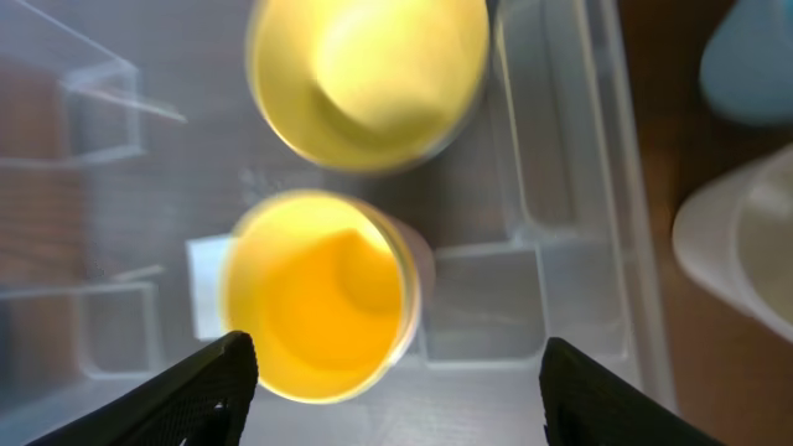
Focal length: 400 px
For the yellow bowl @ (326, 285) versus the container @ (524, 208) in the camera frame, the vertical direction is down.
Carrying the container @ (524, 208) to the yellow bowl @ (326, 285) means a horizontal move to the left in the frame.
